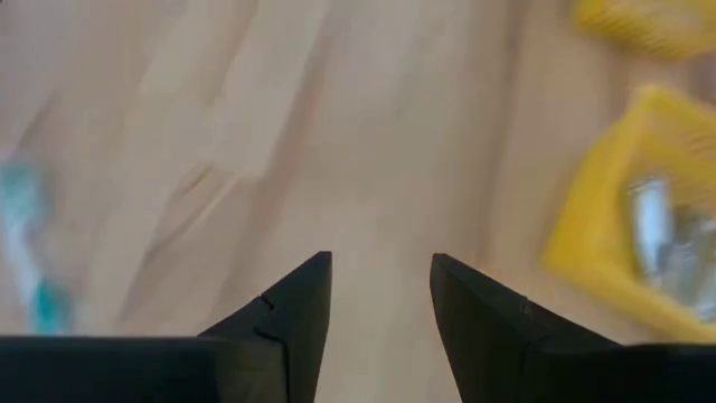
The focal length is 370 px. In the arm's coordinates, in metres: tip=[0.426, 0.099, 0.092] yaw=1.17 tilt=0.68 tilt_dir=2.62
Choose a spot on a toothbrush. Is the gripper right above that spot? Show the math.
Toothbrush: at (24, 203)
Spot straight below the gripper: (355, 291)
Error right in the picture ≈ -0.183 m
Error up in the picture ≈ 0.044 m
Picture right, in the arm's axes = (cos(yaw), sin(yaw)) = (cos(1.17), sin(1.17)) = (0.390, 0.921)
Picture up, in the arm's axes = (-sin(yaw), cos(yaw)) = (-0.921, 0.390)
Move = error right * picture right + error up * picture up = -0.183 * (0.390, 0.921) + 0.044 * (-0.921, 0.390) = (-0.112, -0.151) m
Goal = tip + move = (0.426, 0.099) + (-0.112, -0.151) = (0.314, -0.052) m
Length of the move = sqrt((-0.112)^2 + (-0.151)^2) = 0.188 m
Lined up (within 0.02 m)? 0.188 >= 0.02, so no
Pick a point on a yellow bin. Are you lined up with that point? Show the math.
Yellow bin: at (660, 143)
Spot straight below the gripper: (355, 291)
Error right in the picture ≈ 0.183 m
Error up in the picture ≈ 0.085 m
Picture right, in the arm's axes = (cos(yaw), sin(yaw)) = (cos(1.17), sin(1.17)) = (0.390, 0.921)
Picture up, in the arm's axes = (-sin(yaw), cos(yaw)) = (-0.921, 0.390)
Move = error right * picture right + error up * picture up = 0.183 * (0.390, 0.921) + 0.085 * (-0.921, 0.390) = (-0.007, 0.202) m
Goal = tip + move = (0.426, 0.099) + (-0.007, 0.202) = (0.419, 0.301) m
Length of the move = sqrt((-0.007)^2 + 0.202^2) = 0.202 m
Lined up (within 0.02 m)? 0.202 >= 0.02, so no
